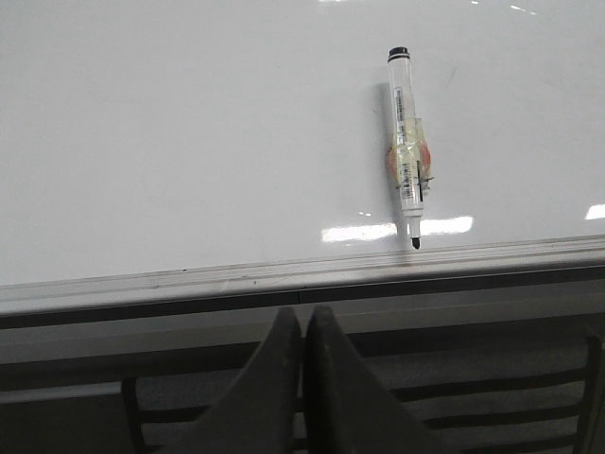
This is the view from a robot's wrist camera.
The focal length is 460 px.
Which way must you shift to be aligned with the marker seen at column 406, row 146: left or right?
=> right
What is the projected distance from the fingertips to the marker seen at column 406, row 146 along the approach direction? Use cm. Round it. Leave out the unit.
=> 20
